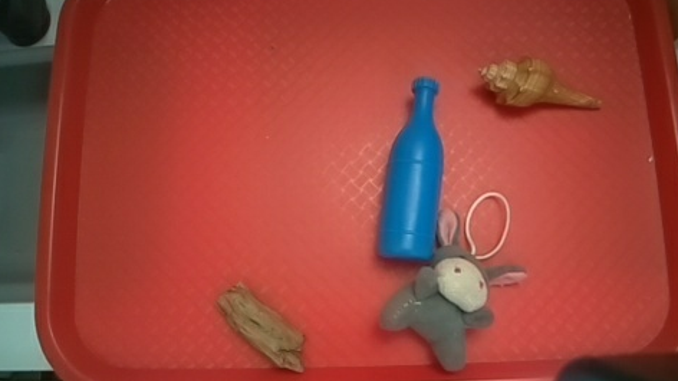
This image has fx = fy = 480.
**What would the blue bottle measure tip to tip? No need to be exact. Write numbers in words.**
eleven centimetres

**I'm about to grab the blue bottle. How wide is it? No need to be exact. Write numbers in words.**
three centimetres

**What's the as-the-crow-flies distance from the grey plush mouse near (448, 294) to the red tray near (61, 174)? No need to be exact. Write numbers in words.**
twenty-four centimetres

